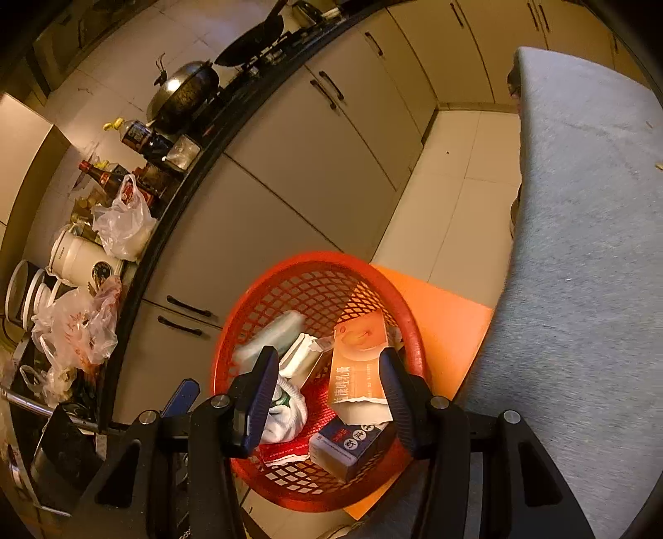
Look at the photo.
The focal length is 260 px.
Input: I'd like to know the distance between the point at 376,489 and the point at 538,294. Report lengths in cm. Use a full sentence.
Output: Between the point at 376,489 and the point at 538,294, the distance is 14.4 centimeters.
Input: i need the depth for the blue box
Report lengths in cm. Use a full sentence. Don't guess: give skip if it isn't shown.
Output: The z-distance from the camera to the blue box is 14.3 centimeters.
Input: Assess if the point at 180,431 is at a larger distance from the camera than the orange box. Don't guess: give skip if it isn't shown.
Output: no
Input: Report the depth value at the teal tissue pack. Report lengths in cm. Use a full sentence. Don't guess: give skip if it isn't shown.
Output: skip
